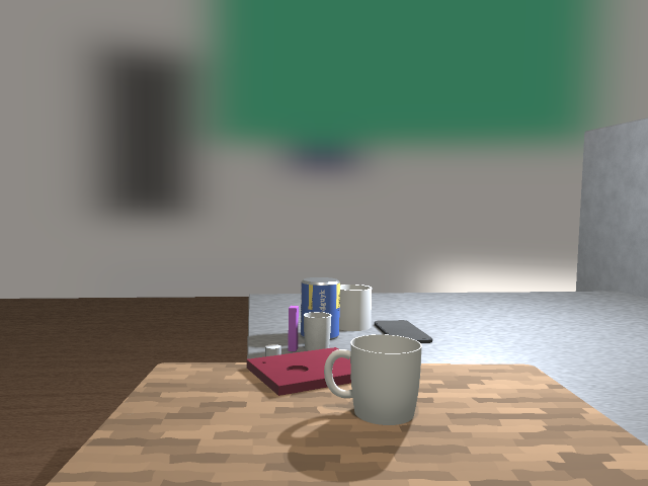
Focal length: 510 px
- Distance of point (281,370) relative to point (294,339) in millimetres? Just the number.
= 139
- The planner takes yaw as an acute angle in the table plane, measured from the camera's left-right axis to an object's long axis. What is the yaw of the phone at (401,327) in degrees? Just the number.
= 80
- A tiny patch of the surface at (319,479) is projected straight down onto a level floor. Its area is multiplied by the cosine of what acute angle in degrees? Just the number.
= 0
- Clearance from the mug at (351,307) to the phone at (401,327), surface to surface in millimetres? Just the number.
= 10
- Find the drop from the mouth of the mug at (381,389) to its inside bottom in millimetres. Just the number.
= 79
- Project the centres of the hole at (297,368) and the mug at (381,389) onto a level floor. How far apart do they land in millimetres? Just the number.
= 163
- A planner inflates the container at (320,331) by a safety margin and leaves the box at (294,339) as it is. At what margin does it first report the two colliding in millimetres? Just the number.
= 9
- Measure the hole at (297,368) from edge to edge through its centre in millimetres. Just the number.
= 33
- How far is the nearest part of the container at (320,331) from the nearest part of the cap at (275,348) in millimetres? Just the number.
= 53
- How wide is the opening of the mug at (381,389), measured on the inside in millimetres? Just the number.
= 83
